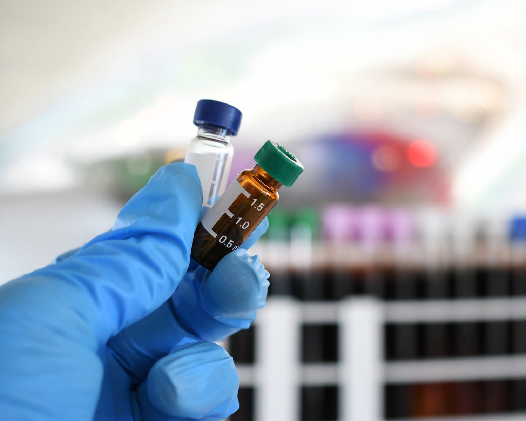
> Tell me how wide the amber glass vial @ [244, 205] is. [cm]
About 1.1 cm.
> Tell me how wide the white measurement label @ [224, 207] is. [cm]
About 0.9 cm.
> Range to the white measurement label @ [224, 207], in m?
About 0.159 m from the camera.
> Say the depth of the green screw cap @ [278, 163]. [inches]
Estimated at 6.2 in.
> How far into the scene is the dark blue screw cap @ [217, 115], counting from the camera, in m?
0.168 m, roughly.
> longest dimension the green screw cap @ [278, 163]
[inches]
Roughly 0.4 in.
